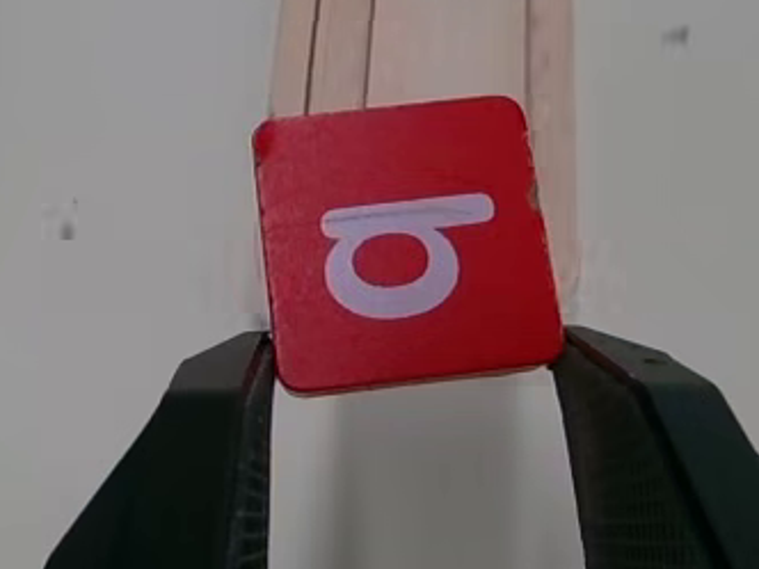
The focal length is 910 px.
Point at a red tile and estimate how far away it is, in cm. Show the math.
Location: (408, 266)
Edges: (267, 259), (542, 229)
Apparent size = sqrt((542 - 267)^2 + (259 - 229)^2) = 277 px
Real size: about 3.1 cm
Distance = focal length * real size / apparent size = 910 * 3.1 / 277 = 10.2 cm
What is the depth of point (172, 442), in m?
0.075
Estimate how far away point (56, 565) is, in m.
0.066
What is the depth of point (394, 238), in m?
0.099
